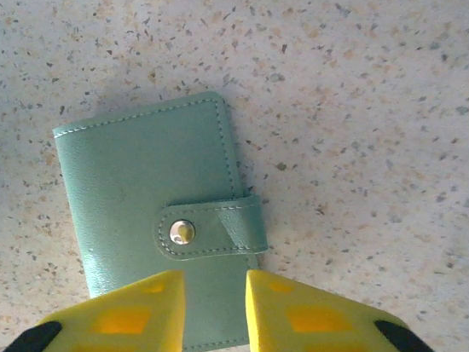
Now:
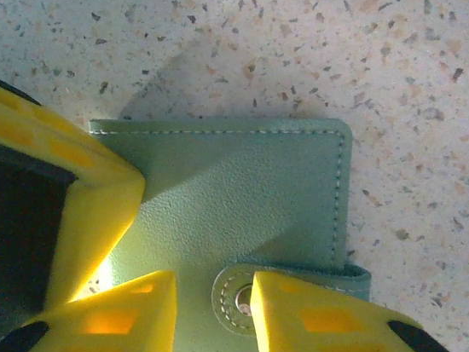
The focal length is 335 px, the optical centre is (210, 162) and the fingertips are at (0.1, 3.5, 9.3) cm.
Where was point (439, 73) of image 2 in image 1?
[272, 50]
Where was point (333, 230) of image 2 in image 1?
[227, 167]
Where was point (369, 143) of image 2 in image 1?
[241, 107]
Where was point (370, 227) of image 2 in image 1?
[258, 166]
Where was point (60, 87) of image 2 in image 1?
[34, 116]
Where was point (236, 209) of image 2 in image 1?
[156, 168]
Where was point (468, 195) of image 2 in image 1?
[316, 128]
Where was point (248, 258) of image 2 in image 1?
[173, 201]
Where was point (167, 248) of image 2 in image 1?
[115, 206]
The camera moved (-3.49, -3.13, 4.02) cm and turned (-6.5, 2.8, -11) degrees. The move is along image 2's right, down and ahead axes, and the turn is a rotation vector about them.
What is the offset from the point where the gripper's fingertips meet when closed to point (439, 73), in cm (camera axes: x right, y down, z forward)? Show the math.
Same point in image 1: (272, 50)
Lens distortion: small
Without the rotation = (272, 50) rotated by (6.5, -2.8, 11) degrees = (282, 21)
Shift in x = 282 - 439 = -157 px
Pixels from centre = 282 - 210 = 72 px
Depth = (focal length · move right - pixels from centre · move ahead) / shift = (335 · (-3.49) - 72 · 4.02) / (-157) = (-1169.15 - 289.44) / (-157) = -1458.59 / (-157) = 9.3 cm
Right of the camera = (x - centre x) · depth / focal length = (439 - 210) · 9.3 / 335 = 6.4 cm
Down from the camera = (y - centre y) · depth / focal length = (73 - 162) · 9.3 / 335 = -2.5 cm
Offset = (right, down, depth) - fingertips = (6.4, -2.5, 9.3) - (0.1, 3.5, 9.3) = (6.3, -6.0, 0.0) cm
Between the fingers? no
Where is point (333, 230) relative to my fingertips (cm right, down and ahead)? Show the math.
Same point in image 1: (227, 167)
Lens distortion: small
Without the rotation = (227, 167) rotated by (6.5, -2.8, 11) degrees = (213, 131)
Shift in x = 213 - 333 = -120 px
Pixels from centre = 213 - 210 = 3 px
Depth = (focal length · move right - pixels from centre · move ahead) / shift = (335 · (-3.49) - 3 · 4.02) / (-120) = (-1169.15 - 12.06) / (-120) = -1181.21 / (-120) = 9.8 cm
Right of the camera = (x - centre x) · depth / focal length = (333 - 210) · 9.8 / 335 = 3.6 cm
Down from the camera = (y - centre y) · depth / focal length = (230 - 162) · 9.8 / 335 = 2.0 cm
Offset = (right, down, depth) - fingertips = (3.6, 2.0, 9.8) - (0.1, 3.5, 9.3) = (3.5, -1.5, 0.5) cm
Between the fingers? maybe
